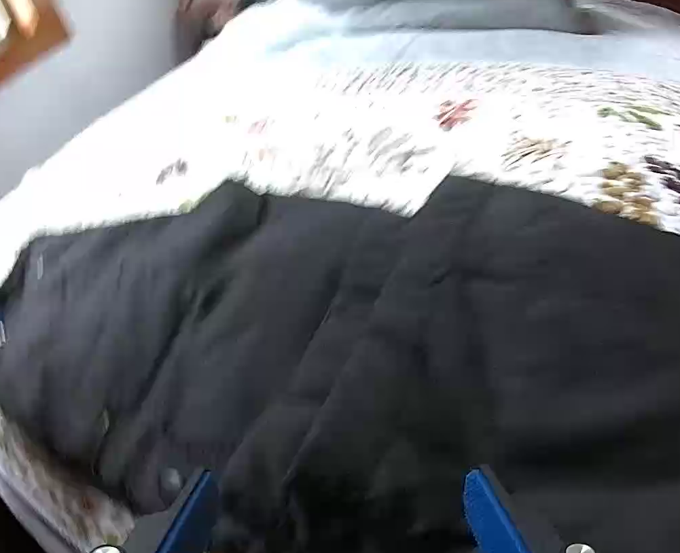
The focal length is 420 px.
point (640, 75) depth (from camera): 48.9 cm
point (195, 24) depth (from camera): 178.1 cm
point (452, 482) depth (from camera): 15.0 cm
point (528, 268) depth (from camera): 19.9 cm
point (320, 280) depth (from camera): 22.5 cm
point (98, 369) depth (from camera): 22.7 cm
